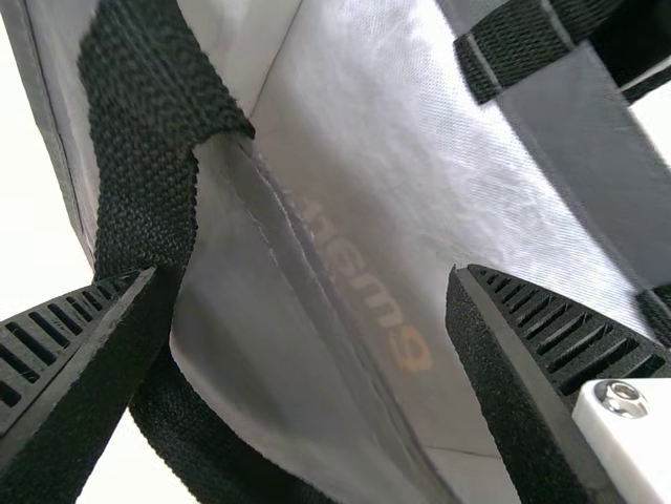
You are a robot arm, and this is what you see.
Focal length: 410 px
How far back from the point at <475, 280> is the point at <529, 130> along the optical axis? Give it in inches. 2.1 inches
How much distance lies between the point at <475, 280> and the point at <30, 418>, point to point? Give it in inches. 3.7 inches
Quick one: depth of the point at <108, 413>? Give it in inches. 3.3 inches
Is it the point at <584, 42> or the point at <30, 418> that's closer to the camera? The point at <30, 418>
